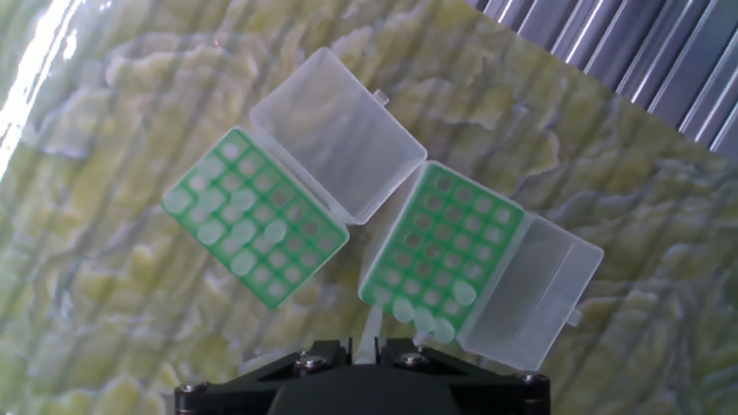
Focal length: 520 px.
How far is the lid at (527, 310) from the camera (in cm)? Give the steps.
Real span ~ 13.9 cm
Opposite edges: (499, 361), (571, 233)
Apparent span = sqrt((571 - 499)**2 + (361 - 233)**2) = 147 px
Depth = focal length * real span / apparent span = 520 * 13.9 / 147 = 49.2 cm
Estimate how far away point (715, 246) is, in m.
0.556
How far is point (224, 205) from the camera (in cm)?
39.7
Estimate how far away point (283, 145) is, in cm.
52.8
